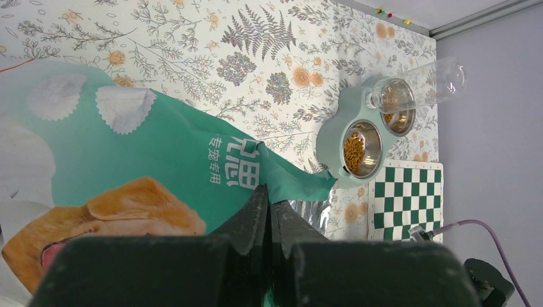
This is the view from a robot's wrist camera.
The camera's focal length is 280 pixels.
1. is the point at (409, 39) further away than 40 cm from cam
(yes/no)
yes
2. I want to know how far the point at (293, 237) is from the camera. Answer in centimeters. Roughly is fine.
8
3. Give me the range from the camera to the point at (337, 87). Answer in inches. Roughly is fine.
24
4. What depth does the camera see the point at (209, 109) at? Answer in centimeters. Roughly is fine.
45
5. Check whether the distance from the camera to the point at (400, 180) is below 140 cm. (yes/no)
yes
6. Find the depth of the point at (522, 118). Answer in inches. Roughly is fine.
27
